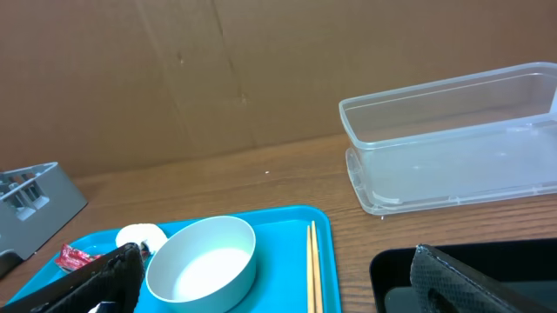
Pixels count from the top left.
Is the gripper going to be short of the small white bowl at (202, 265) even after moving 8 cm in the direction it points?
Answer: yes
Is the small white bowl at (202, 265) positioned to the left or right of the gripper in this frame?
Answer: Left, I think.
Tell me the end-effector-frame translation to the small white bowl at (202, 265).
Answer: Move 9.2 cm left, 19.7 cm down and 18.7 cm forward.
